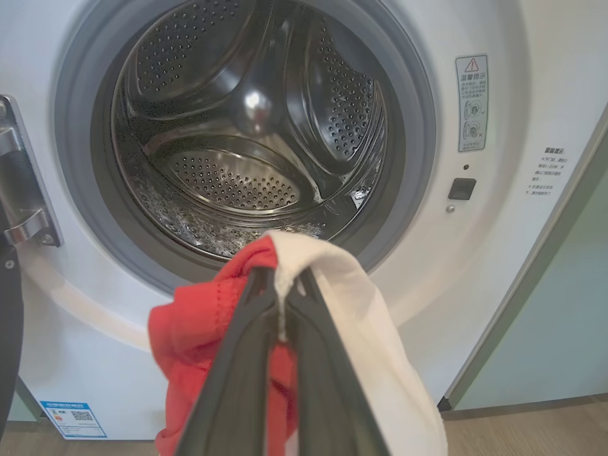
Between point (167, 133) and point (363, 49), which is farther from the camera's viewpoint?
point (167, 133)

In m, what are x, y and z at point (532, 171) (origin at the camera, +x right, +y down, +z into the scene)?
(0.204, -0.050, 0.282)

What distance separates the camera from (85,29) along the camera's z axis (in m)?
0.20

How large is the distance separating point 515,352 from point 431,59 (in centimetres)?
43.0

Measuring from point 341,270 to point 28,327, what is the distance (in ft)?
1.32

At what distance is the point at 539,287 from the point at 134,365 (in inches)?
19.86

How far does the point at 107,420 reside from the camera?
1.490ft

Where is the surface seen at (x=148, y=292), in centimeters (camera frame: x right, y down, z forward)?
(-17.2, 7.2, 34.1)

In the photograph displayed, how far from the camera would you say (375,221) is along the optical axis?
33.4 centimetres

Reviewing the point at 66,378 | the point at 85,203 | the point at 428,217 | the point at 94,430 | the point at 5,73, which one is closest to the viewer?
the point at 5,73

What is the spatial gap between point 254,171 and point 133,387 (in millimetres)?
401

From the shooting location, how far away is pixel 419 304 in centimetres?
37.3

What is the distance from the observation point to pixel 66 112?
230 millimetres

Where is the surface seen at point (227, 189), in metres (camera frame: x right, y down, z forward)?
(-0.150, -0.076, 0.602)

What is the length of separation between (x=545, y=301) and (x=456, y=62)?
0.33 metres

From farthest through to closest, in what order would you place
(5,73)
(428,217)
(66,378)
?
(66,378), (428,217), (5,73)

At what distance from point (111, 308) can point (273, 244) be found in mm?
335

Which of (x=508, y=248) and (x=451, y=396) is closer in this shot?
(x=508, y=248)

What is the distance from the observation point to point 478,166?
29.4 cm

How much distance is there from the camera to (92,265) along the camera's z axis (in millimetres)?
313

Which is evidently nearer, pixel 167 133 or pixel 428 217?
pixel 428 217

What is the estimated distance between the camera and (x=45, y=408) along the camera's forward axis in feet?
1.41

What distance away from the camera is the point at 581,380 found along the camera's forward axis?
54.4 centimetres
